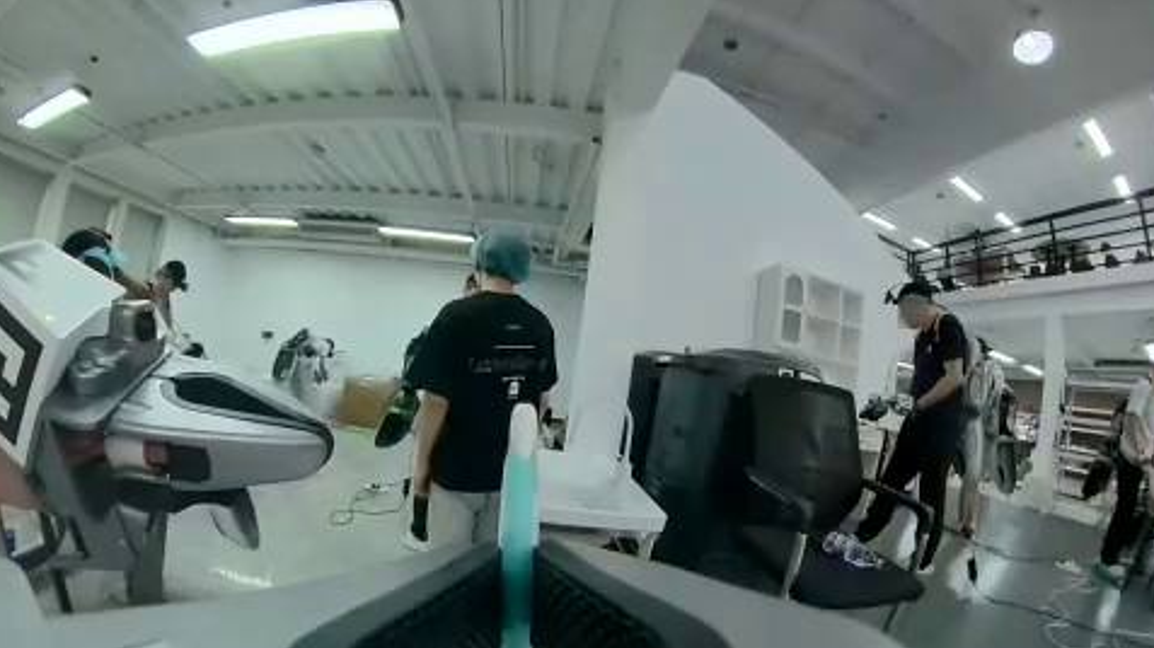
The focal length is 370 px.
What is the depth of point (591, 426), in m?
1.77
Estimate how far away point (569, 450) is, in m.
1.81
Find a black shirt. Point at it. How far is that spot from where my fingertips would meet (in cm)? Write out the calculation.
Where the fingertips would meet: pixel (502, 540), depth ≈ 10.7 cm
Black shirt: pixel (489, 349), depth ≈ 110.6 cm
Ahead = object depth − fingertip depth = 110.6 − 10.7 = 99.9 cm
Right of the fingertips ≈ -9.9 cm
Down from the fingertips ≈ -10.8 cm
Straight-line distance = √(ahead² + right² + down²) = √(99.9² + (-9.9)² + (-10.8)²) = 101.0 cm
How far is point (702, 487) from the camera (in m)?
1.27
